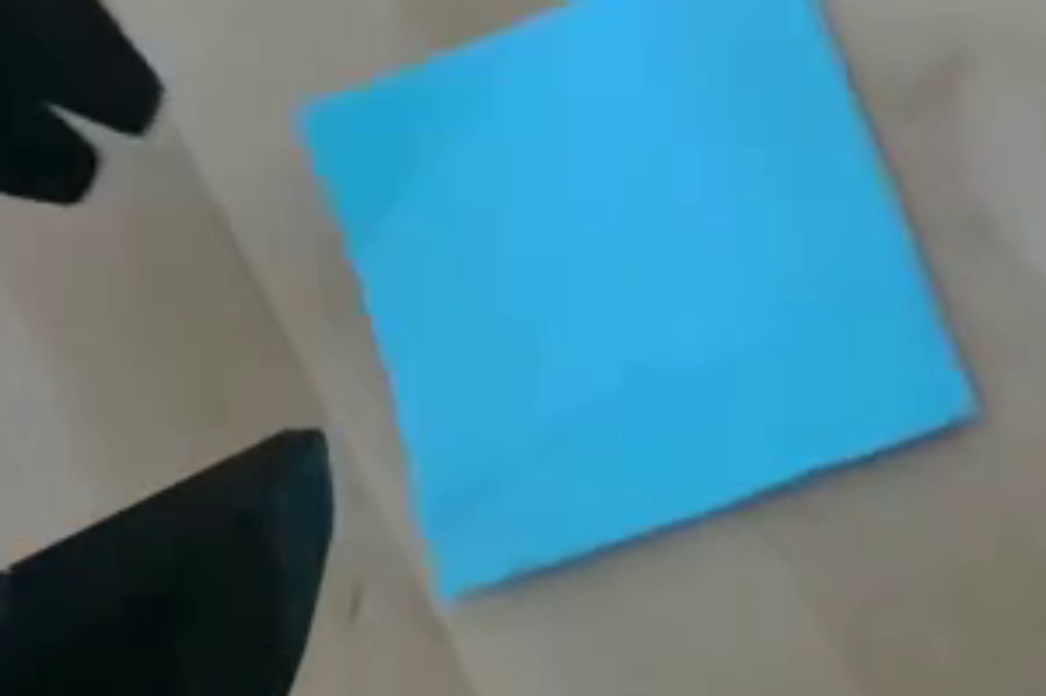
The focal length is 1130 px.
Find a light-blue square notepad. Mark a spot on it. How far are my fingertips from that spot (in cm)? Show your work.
Where the fingertips would meet: at (736, 471), depth ≈ 10.9 cm
Light-blue square notepad: at (666, 341), depth ≈ 14.8 cm
Ahead = object depth − fingertip depth = 14.8 − 10.9 = 3.9 cm
Right of the fingertips ≈ -0.5 cm
Down from the fingertips ≈ -1.0 cm
Straight-line distance = √(ahead² + right² + down²) = √(3.9² + (-0.5)² + (-1.0)²) = 4.1 cm
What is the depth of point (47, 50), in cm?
14.3
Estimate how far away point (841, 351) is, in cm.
13.8
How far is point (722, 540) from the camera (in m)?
0.146
